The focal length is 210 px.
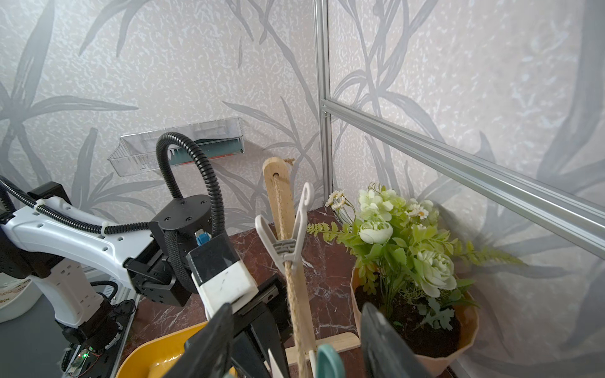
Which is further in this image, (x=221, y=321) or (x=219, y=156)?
(x=219, y=156)

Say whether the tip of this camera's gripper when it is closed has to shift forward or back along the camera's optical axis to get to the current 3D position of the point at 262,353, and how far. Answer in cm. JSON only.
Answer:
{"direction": "forward", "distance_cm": 8.0}

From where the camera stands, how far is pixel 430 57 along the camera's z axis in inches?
14.02

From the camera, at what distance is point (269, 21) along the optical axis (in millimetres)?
610

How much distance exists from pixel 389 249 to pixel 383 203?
7.1cm

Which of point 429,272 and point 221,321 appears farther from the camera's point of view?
point 429,272

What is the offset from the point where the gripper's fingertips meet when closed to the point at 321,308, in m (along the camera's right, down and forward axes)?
(0.069, 0.242, 0.467)

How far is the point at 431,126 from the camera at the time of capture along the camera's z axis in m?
0.39

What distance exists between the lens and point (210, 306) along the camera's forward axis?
5.23 inches

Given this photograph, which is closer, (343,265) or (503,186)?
(503,186)

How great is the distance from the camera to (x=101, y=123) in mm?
607

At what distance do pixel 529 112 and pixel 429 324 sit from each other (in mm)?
340

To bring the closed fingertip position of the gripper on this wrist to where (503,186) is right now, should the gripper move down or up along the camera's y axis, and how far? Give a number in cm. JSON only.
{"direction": "up", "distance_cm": 5.6}

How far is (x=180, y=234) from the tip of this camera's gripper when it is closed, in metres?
0.16

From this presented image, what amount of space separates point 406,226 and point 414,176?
0.541 feet

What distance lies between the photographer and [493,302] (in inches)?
14.06

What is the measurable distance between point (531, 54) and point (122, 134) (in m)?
0.88

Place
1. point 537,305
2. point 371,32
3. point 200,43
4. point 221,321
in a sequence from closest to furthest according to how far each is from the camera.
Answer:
point 221,321 < point 537,305 < point 371,32 < point 200,43

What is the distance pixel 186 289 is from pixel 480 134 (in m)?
0.46

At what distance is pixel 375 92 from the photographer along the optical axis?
0.51 meters

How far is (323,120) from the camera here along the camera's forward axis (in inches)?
29.91

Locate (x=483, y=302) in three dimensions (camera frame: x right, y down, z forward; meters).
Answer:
(0.333, 0.185, 0.374)

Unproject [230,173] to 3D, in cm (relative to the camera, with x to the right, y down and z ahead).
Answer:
(-24.1, -6.0, 78.8)

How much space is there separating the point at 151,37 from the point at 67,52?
0.637 feet

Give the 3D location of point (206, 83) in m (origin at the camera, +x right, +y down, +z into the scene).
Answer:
(-0.265, -0.297, 0.634)

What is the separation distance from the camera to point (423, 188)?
17.42 inches

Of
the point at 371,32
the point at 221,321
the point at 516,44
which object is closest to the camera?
the point at 221,321
